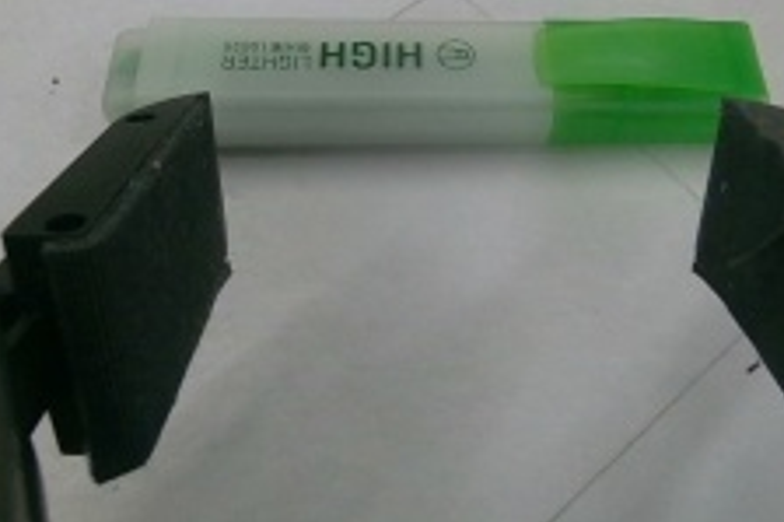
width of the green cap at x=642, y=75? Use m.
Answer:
about 0.02 meters
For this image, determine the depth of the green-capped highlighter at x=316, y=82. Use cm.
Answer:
about 14 centimeters
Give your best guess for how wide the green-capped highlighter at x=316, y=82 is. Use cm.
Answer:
about 2 centimeters
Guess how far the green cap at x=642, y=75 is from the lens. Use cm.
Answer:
about 14 centimeters
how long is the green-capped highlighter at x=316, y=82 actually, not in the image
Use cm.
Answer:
about 12 centimeters
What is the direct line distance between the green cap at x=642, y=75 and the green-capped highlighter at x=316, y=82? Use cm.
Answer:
about 6 centimeters
